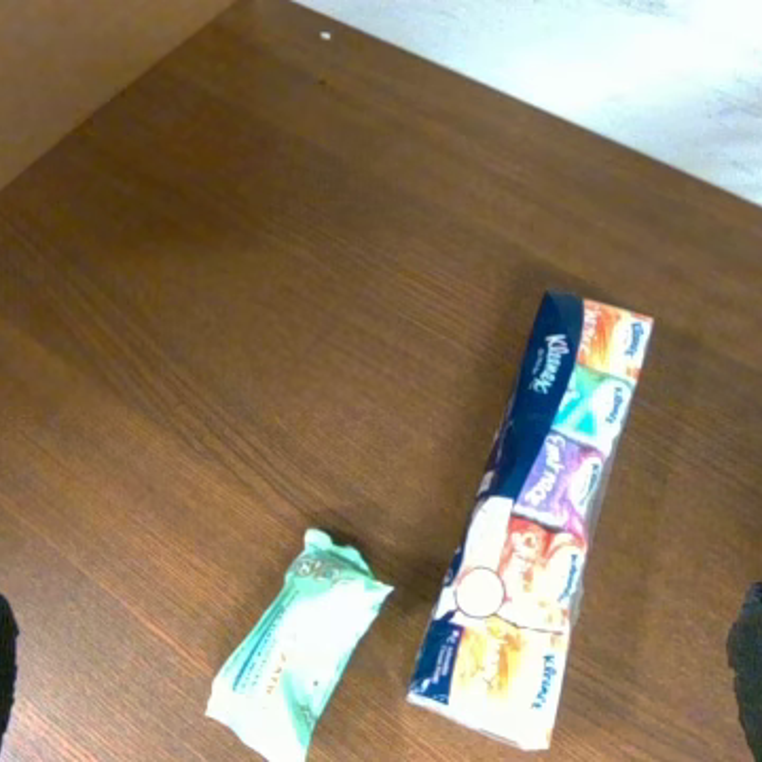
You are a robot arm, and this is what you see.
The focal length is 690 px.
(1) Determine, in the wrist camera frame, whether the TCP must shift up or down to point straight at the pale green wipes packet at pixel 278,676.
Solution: down
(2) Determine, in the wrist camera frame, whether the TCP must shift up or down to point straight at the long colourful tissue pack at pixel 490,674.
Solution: down
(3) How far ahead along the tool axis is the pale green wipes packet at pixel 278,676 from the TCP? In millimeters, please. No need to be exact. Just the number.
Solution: 193
